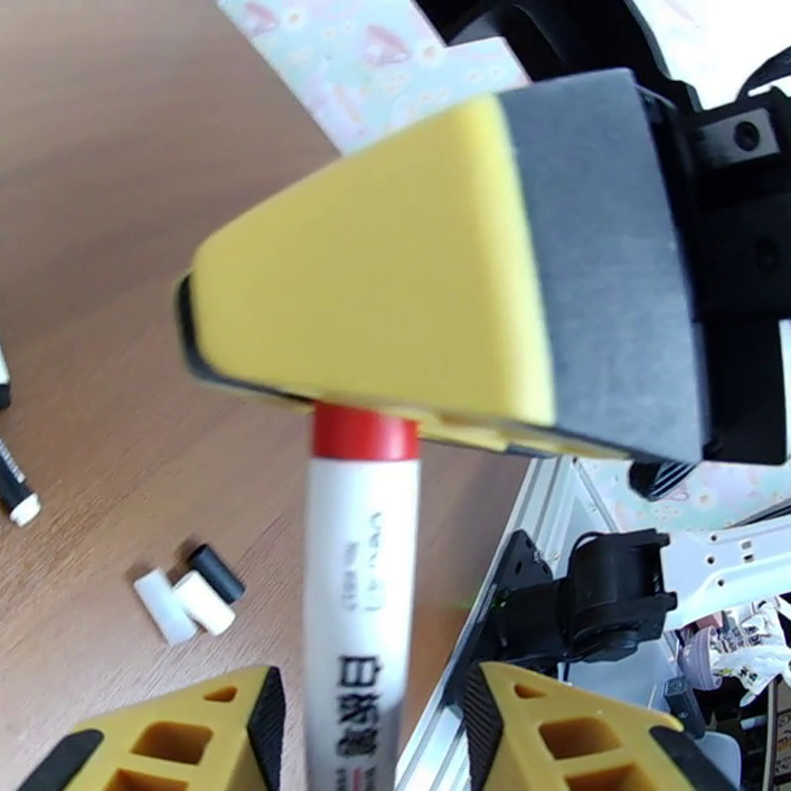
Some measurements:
Prompt: vector from the fingertips to the white barrel, camera axes (x right, y down, z forward), in cm?
Response: (-0.6, -2.6, -2.1)

